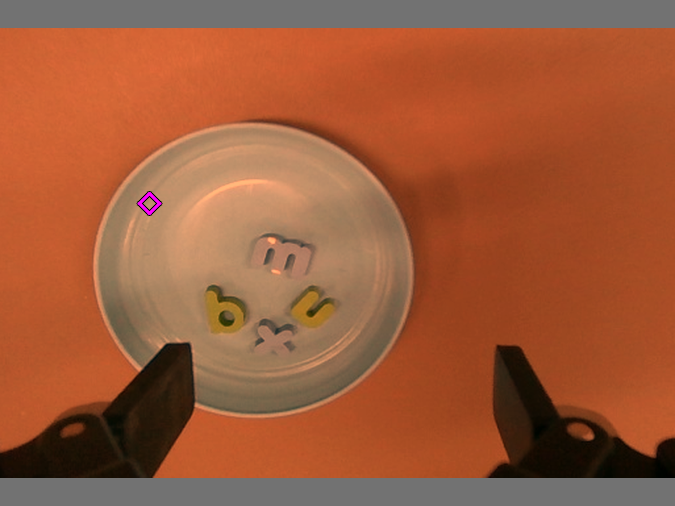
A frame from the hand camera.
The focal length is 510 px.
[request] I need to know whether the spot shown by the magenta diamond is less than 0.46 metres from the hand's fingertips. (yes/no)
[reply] Yes
